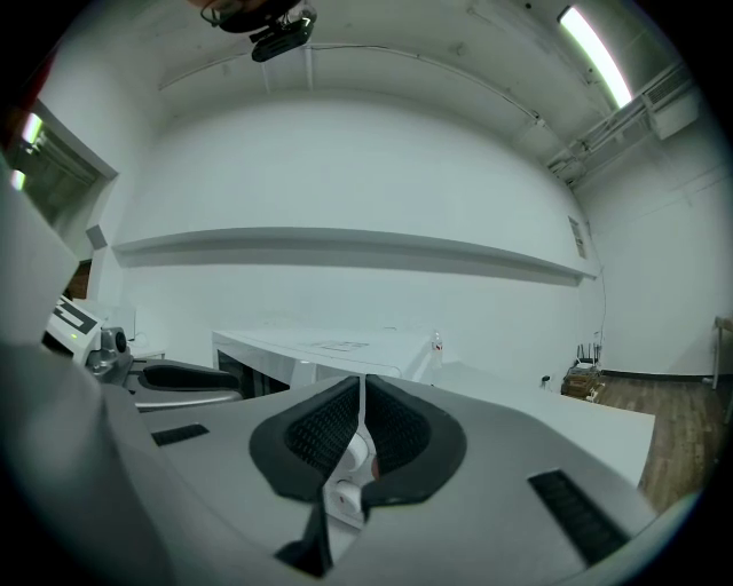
Between pixel (236, 315) and pixel (447, 247), the lens is nearest to pixel (236, 315).
The actual distance between pixel (408, 142) and pixel (245, 165) is close to 43.7 in.
The distance from the camera to pixel (452, 301) comes out to 40.3 in.
From the lens, pixel (408, 142) is about 39.9 in away.
The actual distance between pixel (278, 250) and pixel (452, 301) is close to 43.0 in.
